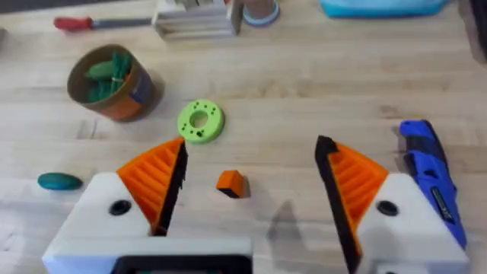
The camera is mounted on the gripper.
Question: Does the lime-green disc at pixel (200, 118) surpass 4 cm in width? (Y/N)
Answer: Y

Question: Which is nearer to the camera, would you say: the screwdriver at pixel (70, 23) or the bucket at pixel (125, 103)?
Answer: the bucket

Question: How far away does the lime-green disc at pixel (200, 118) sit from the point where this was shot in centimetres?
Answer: roughly 54.4 cm

